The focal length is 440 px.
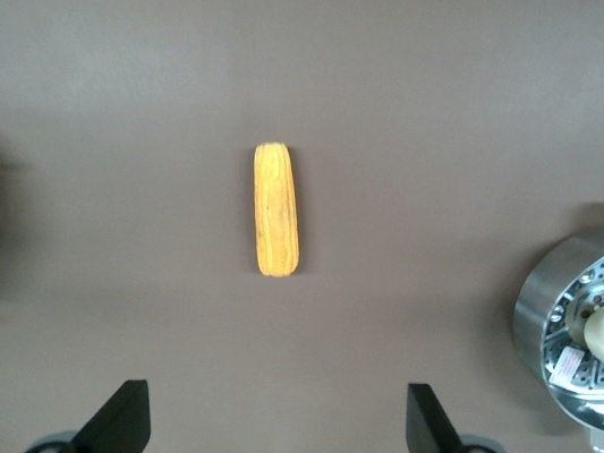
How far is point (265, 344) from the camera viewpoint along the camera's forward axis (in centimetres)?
57.9

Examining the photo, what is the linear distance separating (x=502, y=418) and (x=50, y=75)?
0.723 m

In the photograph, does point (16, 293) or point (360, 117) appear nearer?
point (360, 117)

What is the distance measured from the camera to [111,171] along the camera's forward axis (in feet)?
1.774

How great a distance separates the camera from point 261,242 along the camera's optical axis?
1.671 ft

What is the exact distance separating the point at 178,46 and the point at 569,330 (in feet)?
1.958

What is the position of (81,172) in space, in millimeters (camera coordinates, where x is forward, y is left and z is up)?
(543, 271, 66)

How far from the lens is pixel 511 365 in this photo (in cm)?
56.7

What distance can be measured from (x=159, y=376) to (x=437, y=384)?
1.238 ft

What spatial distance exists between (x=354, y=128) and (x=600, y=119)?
285mm

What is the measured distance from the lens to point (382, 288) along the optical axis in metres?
0.554

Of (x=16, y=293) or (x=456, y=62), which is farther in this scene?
(x=16, y=293)

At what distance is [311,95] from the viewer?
1.674ft

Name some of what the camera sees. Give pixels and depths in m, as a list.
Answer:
- corn [274,211]: 0.496 m

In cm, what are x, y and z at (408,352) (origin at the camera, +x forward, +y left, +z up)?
(57.1, -14.0, -16.7)

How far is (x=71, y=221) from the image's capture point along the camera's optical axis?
0.557 meters

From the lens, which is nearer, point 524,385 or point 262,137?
point 262,137

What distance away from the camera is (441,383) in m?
0.578
